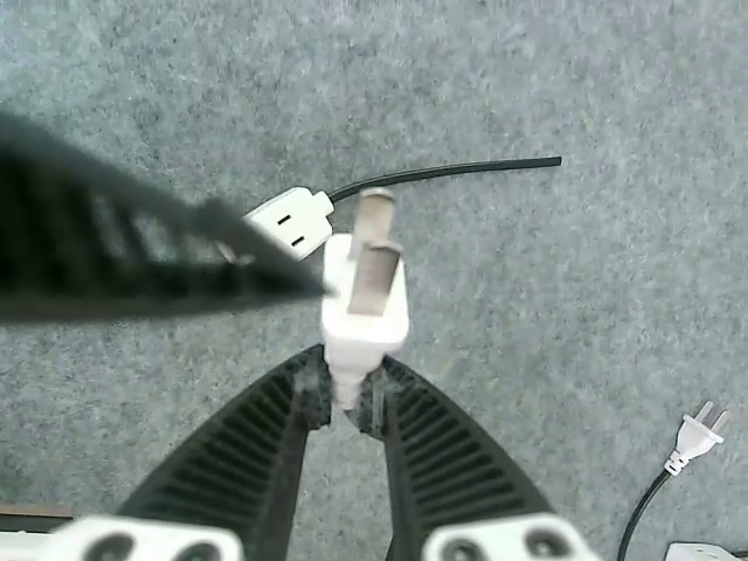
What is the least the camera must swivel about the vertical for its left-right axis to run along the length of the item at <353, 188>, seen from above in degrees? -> 9
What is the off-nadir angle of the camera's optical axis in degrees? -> 16
